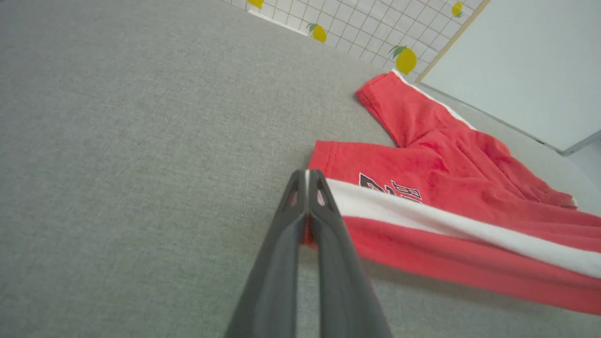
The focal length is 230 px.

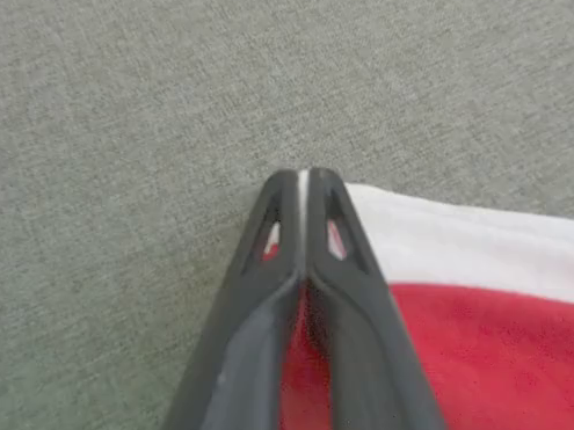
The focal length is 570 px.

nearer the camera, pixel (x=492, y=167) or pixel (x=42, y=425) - Pixel (x=42, y=425)
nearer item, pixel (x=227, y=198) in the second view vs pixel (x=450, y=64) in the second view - Pixel (x=227, y=198) in the second view
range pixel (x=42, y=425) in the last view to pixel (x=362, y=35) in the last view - 0.12 metres
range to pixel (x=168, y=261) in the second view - 0.13 metres
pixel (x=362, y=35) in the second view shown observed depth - 0.16 metres
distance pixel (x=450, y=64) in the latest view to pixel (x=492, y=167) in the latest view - 0.03 metres
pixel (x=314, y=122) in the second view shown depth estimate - 0.14 metres
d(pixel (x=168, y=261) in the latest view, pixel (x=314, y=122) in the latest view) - 0.05 metres
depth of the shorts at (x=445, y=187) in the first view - 0.22 metres
